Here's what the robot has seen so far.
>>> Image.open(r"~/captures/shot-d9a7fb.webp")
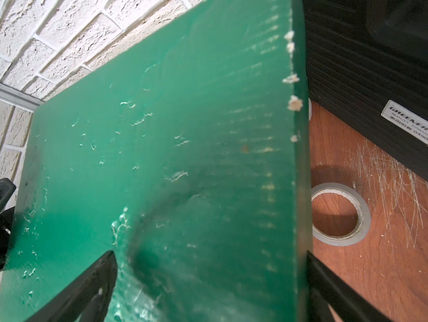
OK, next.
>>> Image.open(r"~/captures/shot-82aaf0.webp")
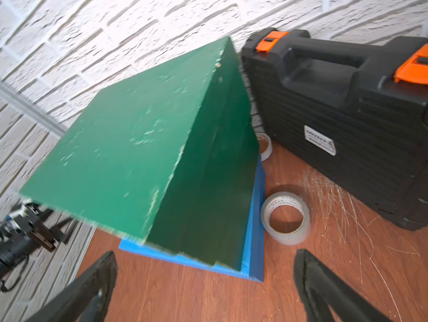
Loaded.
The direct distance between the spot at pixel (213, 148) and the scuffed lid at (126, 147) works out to 100 millimetres.
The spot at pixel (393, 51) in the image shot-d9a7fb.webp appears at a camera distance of 173 millimetres.
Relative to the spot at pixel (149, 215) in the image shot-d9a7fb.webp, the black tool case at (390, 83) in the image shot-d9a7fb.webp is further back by 99 millimetres.
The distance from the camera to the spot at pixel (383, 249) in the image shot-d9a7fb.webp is 306 millimetres.
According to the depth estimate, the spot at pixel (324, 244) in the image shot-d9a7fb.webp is 345 millimetres from the camera.
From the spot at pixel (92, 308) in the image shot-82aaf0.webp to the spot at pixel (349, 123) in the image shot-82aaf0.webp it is 321 millimetres.
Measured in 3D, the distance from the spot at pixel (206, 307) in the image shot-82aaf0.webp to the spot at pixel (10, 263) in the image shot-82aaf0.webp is 431 millimetres.
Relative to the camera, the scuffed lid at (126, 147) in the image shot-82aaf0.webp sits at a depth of 204 millimetres.
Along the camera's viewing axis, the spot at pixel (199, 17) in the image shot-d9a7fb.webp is 96 millimetres out.
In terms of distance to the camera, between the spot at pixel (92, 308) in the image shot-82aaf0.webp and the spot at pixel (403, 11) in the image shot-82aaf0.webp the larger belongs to the spot at pixel (403, 11) in the image shot-82aaf0.webp.
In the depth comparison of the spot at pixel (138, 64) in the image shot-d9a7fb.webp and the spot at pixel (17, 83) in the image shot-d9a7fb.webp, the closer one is the spot at pixel (138, 64) in the image shot-d9a7fb.webp.
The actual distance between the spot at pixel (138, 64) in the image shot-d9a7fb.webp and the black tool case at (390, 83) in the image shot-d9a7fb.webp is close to 257 millimetres.
